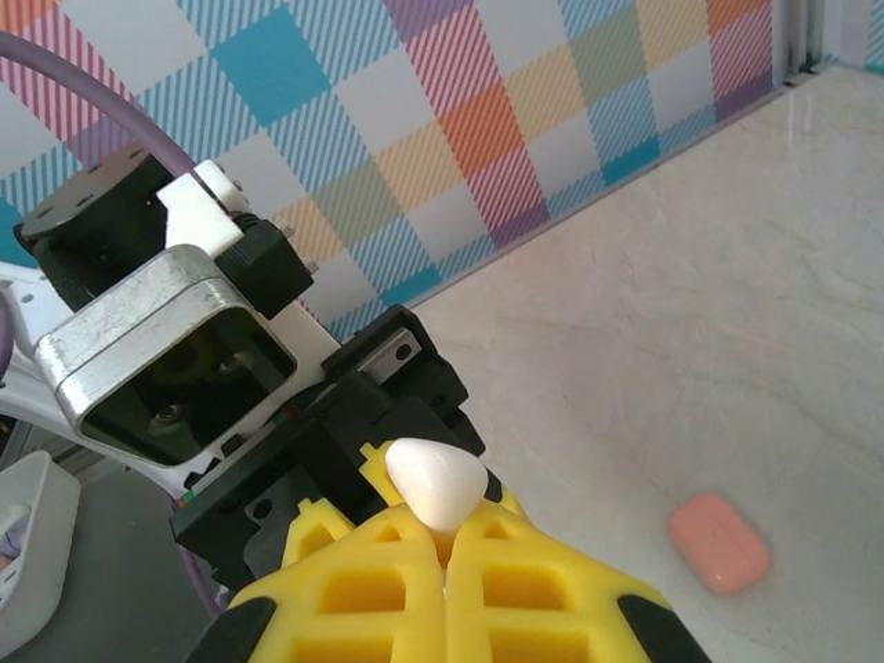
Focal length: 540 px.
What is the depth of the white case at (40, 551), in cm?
65.2
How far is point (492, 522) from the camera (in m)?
0.082
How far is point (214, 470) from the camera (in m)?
0.158
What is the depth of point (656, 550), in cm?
37.6
